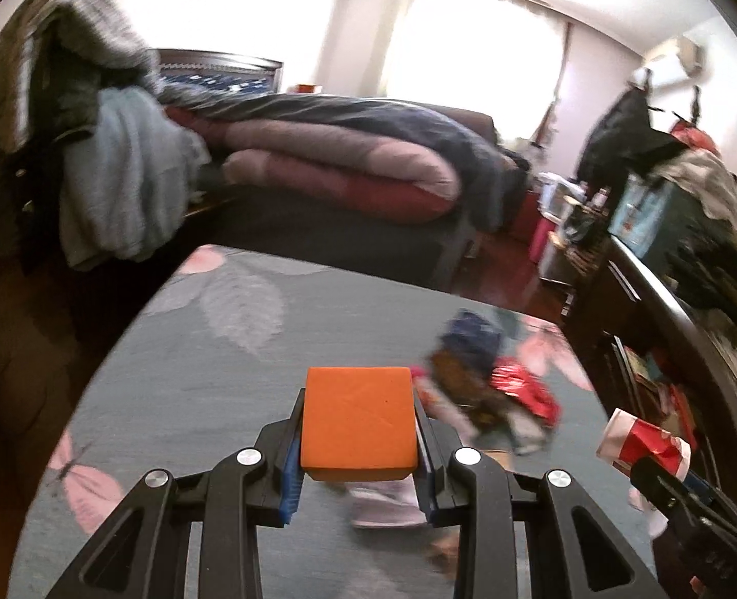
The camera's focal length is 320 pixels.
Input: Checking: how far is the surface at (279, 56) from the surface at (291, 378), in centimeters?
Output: They're about 323.3 cm apart.
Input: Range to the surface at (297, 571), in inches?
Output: 5.3 in.
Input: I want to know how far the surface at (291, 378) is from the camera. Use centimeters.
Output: Roughly 26.5 cm.
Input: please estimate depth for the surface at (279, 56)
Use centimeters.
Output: Estimated at 225.9 cm.
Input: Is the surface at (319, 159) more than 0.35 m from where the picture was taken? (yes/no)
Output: yes
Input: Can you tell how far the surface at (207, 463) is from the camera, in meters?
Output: That's 0.179 m.
